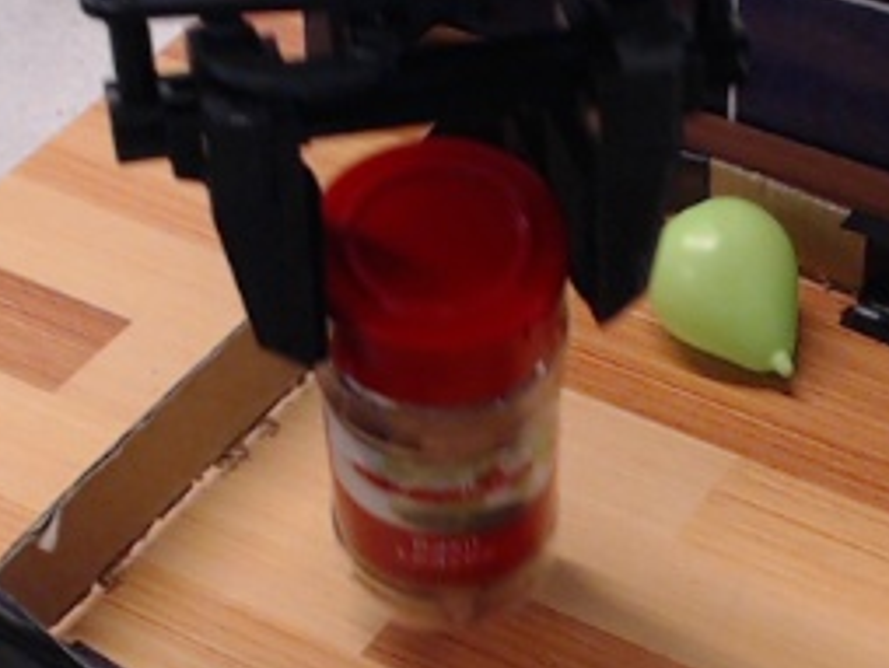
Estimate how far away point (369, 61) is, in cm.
33.8
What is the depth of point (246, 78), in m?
0.33
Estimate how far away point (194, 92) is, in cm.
32.3
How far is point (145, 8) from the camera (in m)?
0.31
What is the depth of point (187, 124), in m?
0.33
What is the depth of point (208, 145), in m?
0.32
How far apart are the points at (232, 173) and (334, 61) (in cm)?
2.7
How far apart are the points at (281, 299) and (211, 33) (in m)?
0.04
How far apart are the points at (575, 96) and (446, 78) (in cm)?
2.2
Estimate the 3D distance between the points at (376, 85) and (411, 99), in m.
0.006
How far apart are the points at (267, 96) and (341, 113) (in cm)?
1.2
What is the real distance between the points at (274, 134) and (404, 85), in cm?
2.4
